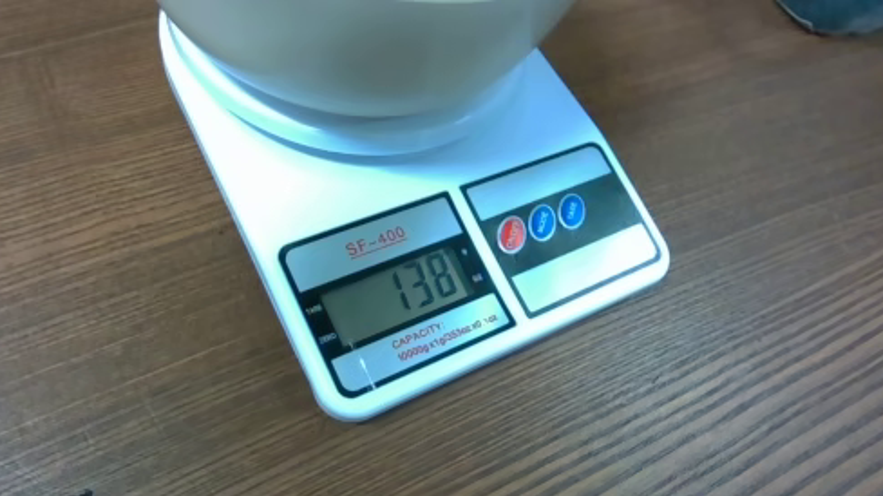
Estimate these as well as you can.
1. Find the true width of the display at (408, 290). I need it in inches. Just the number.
0.7
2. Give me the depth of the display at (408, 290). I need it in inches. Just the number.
7.9
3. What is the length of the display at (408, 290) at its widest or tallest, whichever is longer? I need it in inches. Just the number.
2.0
